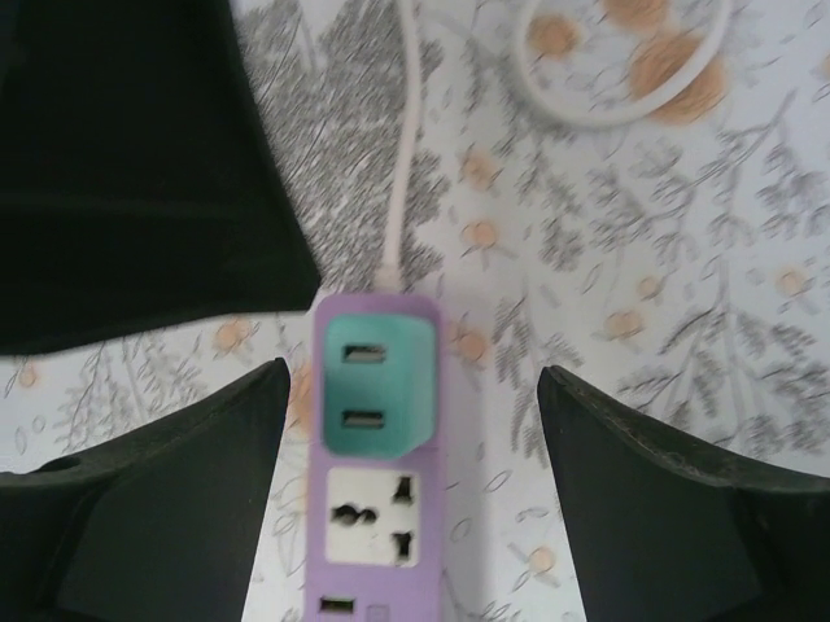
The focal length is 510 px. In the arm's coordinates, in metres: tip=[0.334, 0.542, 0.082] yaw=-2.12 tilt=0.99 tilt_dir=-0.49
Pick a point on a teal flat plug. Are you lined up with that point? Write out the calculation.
Teal flat plug: pixel (376, 385)
Going straight down, the gripper lands at: (411, 374)
Gap right in the image ≈ -0.009 m
Gap up in the image ≈ -0.003 m
Image right, in the arm's axes = (cos(yaw), sin(yaw)) = (cos(-2.12), sin(-2.12)) = (-0.522, -0.853)
Image up, in the arm's axes = (-sin(yaw), cos(yaw)) = (0.853, -0.522)
Move = gap right · image right + gap up · image up = -0.009 · (-0.522, -0.853) + (-0.003) · (0.853, -0.522) = (0.002, 0.009) m
Target = tip + move = (0.334, 0.542) + (0.002, 0.009) = (0.336, 0.551) m
Distance to move = √(0.002² + 0.009²) = 0.009 m
Lined up (within 0.02 m)? 0.009 < 0.02, so yes
